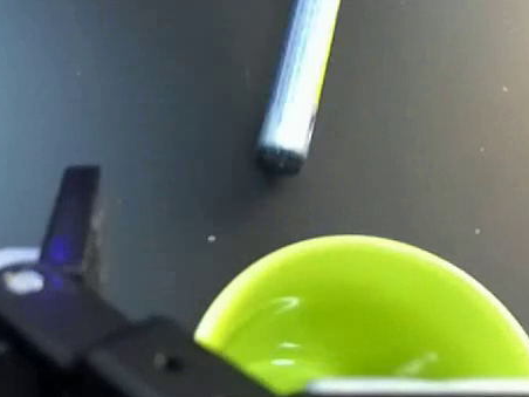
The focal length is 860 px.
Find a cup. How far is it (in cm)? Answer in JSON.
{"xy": [349, 306], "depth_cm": 22.4}
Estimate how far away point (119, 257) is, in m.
0.302
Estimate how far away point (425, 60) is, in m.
0.363
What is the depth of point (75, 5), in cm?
36.1
